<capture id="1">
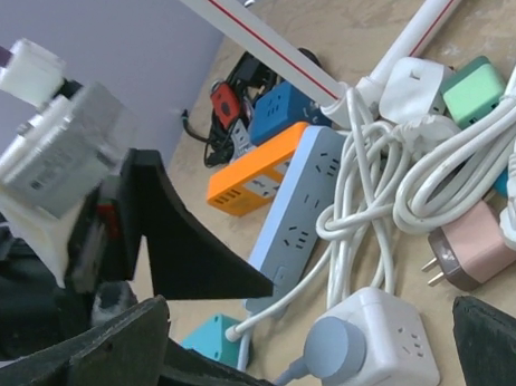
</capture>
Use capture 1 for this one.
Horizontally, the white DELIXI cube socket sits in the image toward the right.
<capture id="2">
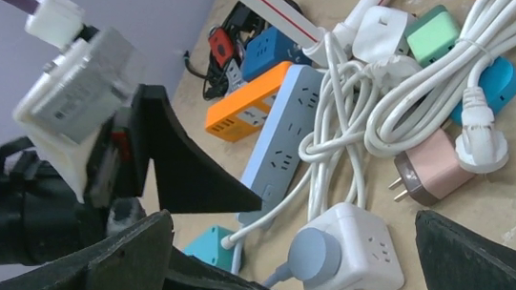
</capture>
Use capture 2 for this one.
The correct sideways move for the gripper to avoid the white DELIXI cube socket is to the left.
